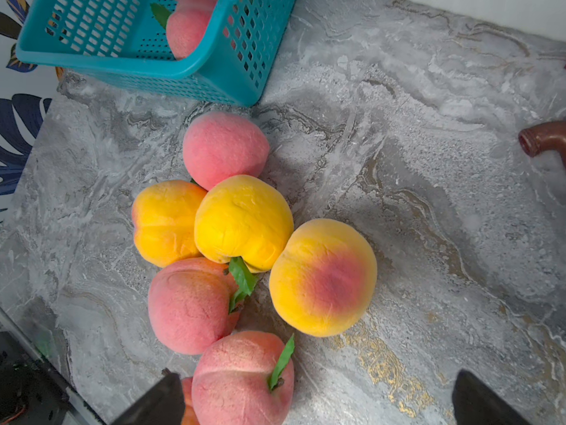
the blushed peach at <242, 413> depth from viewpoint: 7.1 in.
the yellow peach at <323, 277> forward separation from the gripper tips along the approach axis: 3.3 in.
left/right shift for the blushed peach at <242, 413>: 2.0 in to the left.
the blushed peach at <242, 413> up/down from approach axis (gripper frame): 3.6 in down.
